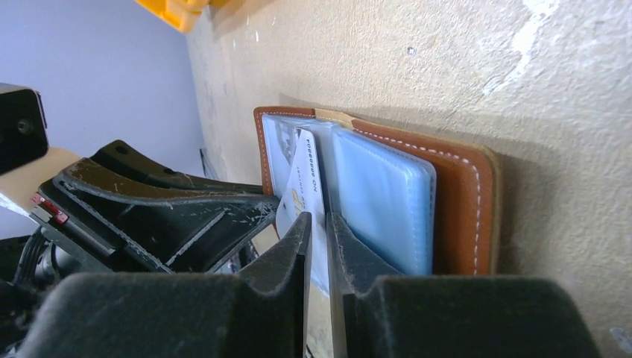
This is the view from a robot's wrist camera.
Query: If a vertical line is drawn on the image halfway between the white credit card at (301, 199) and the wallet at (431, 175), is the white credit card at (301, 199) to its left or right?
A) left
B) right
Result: A
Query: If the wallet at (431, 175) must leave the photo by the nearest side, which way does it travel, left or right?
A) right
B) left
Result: A
